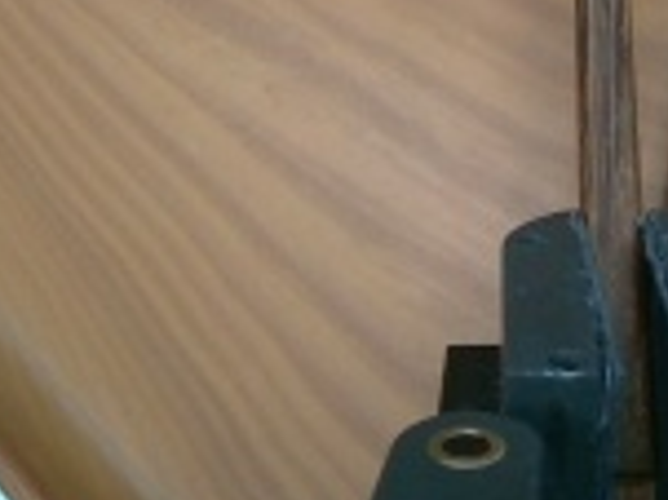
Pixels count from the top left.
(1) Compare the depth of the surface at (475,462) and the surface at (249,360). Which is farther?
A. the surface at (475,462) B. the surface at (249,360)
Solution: B.
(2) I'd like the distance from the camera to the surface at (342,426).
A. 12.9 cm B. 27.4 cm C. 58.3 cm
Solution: A.
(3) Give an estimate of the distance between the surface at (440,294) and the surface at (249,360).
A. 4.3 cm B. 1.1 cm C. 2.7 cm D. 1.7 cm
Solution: C.
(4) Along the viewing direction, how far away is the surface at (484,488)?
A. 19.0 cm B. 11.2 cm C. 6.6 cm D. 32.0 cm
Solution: C.
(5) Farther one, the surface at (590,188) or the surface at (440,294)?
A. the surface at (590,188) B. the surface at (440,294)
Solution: B.
